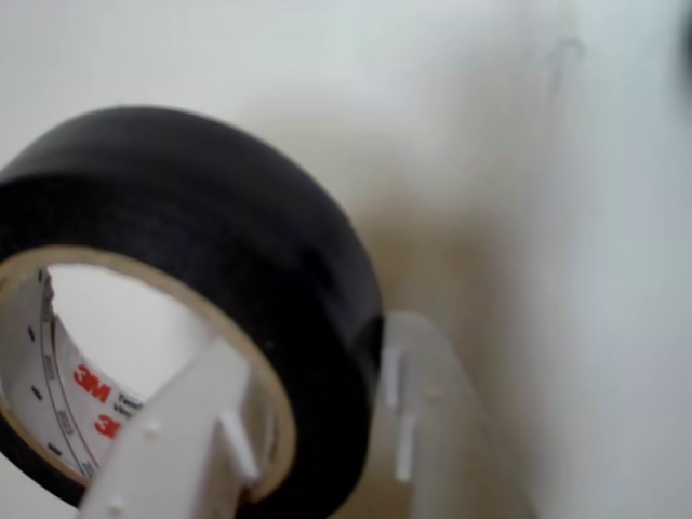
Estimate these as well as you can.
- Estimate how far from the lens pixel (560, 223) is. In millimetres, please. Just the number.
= 127
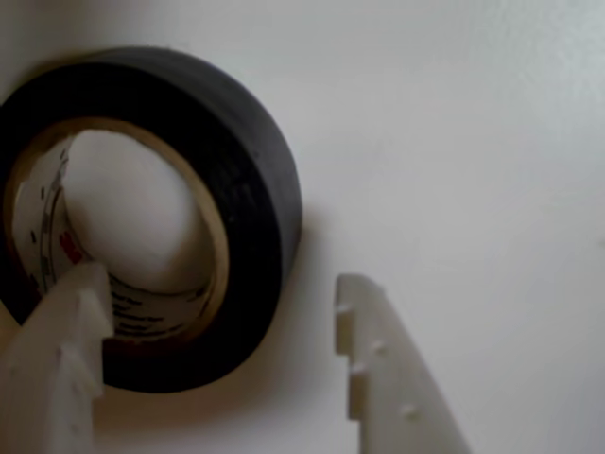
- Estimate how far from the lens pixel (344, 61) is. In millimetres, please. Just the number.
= 82
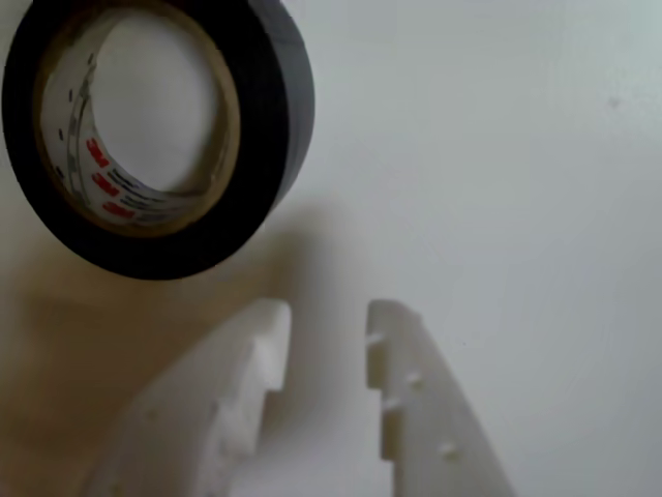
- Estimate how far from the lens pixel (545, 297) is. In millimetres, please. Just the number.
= 114
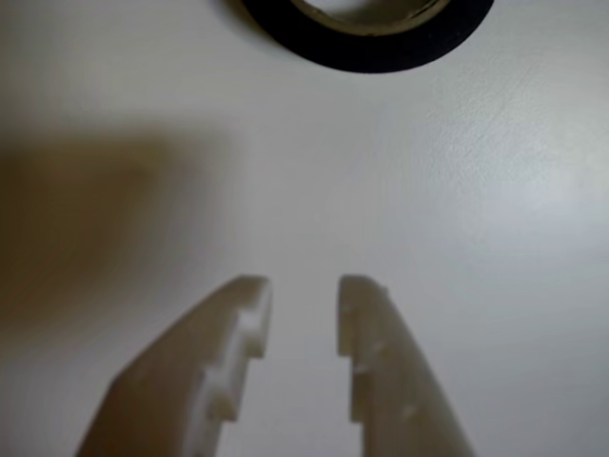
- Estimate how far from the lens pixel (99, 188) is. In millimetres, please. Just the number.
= 150
